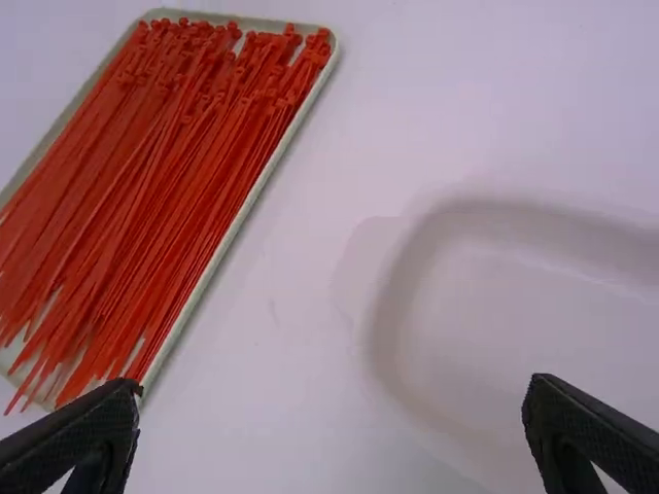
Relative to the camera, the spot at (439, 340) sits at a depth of 0.236 meters.
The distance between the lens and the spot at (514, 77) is 0.297 meters.
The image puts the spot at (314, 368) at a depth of 0.252 meters.
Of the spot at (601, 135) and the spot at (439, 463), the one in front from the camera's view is the spot at (439, 463).
